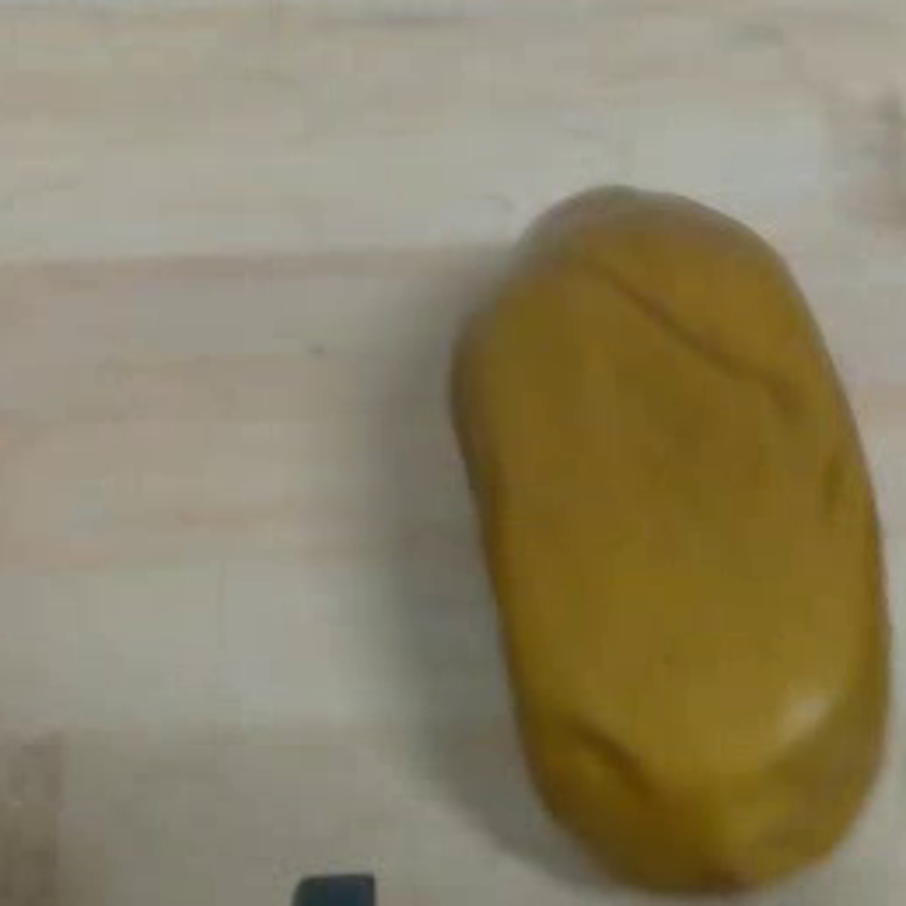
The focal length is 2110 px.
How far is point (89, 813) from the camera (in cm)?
29.4
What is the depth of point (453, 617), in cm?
30.2
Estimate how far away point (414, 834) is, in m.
0.292
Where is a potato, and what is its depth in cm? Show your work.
Location: (673, 589)
Edge pixels: (607, 191), (753, 889)
Span in pixels = sqrt((753 - 607)^2 + (889 - 191)^2) = 713 px
Actual span ≈ 9.1 cm
Distance from the camera = focal length * actual span / span in pixels = 2110 * 9.1 / 713 = 26.9 cm
